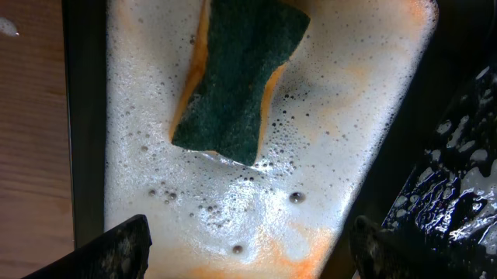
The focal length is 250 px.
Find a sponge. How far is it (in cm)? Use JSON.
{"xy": [251, 31], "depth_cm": 12.3}
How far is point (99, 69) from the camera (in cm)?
14.7
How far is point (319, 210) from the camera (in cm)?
20.1
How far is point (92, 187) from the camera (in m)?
0.178
